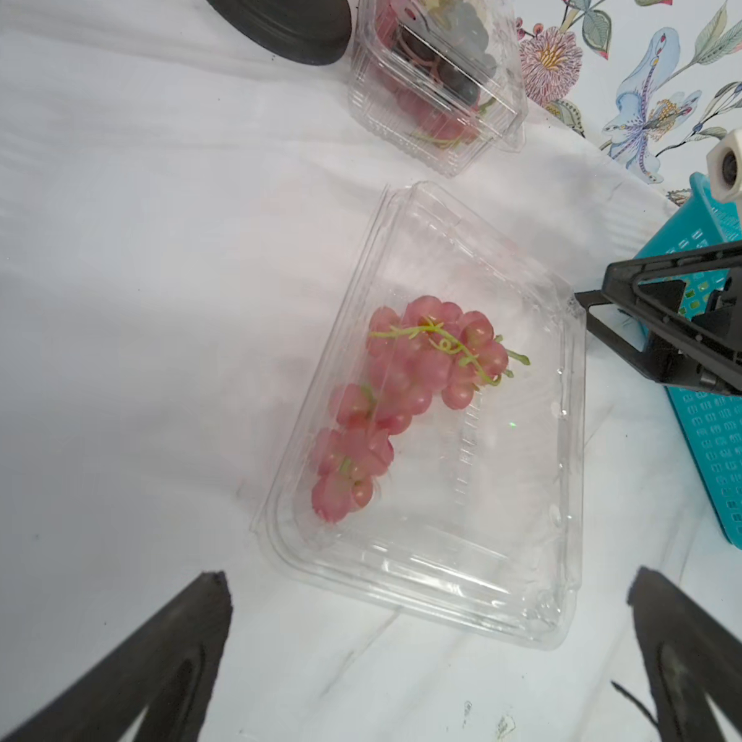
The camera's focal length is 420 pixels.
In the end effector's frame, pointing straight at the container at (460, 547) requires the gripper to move down.
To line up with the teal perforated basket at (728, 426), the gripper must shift right.
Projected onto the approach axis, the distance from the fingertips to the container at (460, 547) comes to 3.7 inches.
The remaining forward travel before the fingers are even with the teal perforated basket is 9.5 inches.
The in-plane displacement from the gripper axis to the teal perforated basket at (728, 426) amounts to 10.4 inches to the right and 5.0 inches down.
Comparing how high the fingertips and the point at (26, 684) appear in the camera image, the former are higher.
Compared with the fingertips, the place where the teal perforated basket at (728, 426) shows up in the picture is higher.
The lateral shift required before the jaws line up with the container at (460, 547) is 0.6 inches to the right.
